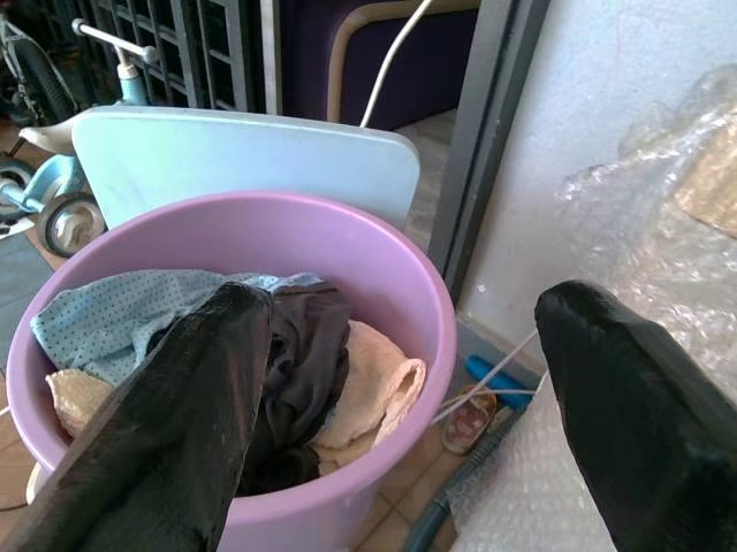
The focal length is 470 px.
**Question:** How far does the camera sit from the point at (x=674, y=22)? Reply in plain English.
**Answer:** Roughly 58.2 cm from the viewpoint.

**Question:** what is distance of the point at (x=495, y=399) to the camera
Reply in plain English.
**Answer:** I'd say 87.1 cm.

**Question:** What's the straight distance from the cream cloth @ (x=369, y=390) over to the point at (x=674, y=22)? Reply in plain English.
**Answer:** Close to 59.4 cm.

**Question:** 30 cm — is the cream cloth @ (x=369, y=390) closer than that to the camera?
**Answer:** no

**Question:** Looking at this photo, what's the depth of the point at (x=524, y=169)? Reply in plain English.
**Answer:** Its depth is about 80.6 cm.

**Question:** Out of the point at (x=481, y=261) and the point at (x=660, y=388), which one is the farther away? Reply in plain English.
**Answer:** The point at (x=481, y=261), it's more distant.

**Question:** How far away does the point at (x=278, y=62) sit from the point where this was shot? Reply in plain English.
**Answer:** Around 122.6 cm.

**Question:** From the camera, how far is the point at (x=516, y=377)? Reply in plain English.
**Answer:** I'd say 93.4 cm.

